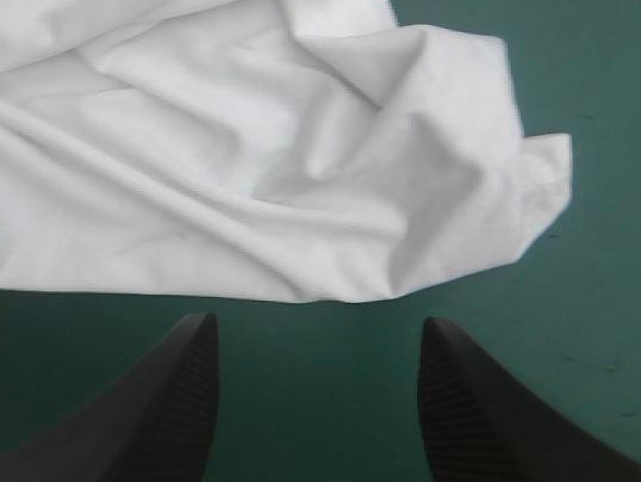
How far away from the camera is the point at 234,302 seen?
289 mm

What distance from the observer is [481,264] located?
265 mm

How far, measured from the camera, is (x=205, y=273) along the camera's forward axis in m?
0.281

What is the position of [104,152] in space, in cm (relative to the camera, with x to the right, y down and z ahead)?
(-10.2, -4.2, 27.7)

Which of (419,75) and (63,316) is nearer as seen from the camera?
(419,75)

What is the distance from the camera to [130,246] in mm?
282

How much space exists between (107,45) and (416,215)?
163 mm

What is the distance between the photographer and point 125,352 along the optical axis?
0.964 feet

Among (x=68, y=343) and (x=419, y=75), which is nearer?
(x=419, y=75)

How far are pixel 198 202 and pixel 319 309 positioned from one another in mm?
77

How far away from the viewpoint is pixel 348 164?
260mm

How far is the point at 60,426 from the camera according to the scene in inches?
3.14

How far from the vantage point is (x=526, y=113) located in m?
0.268

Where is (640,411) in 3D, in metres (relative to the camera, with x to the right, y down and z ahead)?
(0.148, 0.078, 0.283)

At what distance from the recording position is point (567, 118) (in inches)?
10.53

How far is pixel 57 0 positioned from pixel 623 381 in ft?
1.027

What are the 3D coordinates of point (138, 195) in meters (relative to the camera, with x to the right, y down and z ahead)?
(-0.085, -0.022, 0.274)

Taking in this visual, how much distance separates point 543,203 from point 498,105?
55mm

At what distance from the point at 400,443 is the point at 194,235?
0.140 m

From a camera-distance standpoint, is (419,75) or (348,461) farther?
(348,461)

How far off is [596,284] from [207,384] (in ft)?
0.726
